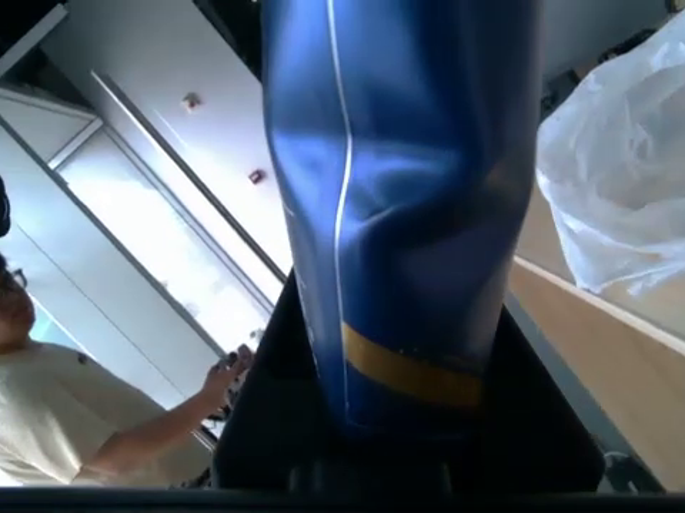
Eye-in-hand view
Operator: Tell me the distance between the camera and the point at (648, 90). Report lengths in cm. Use a full sentence.
Robot: The image puts the point at (648, 90) at a depth of 48.7 cm.
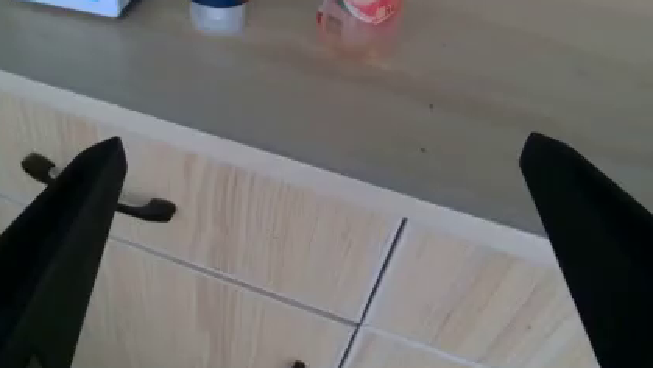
Operator: Tell me the distance between the camera and the drawer fronts at (215, 298). Report lengths in cm. Use a full sentence.
Robot: The image puts the drawer fronts at (215, 298) at a depth of 47.7 cm.
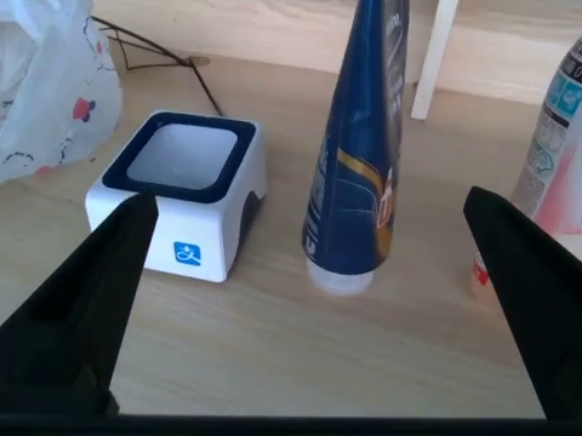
Operator: Tell me the distance between the camera and the tube at (358, 145). Report lengths in cm. Use a full sentence.
Robot: The image puts the tube at (358, 145) at a depth of 18.0 cm.
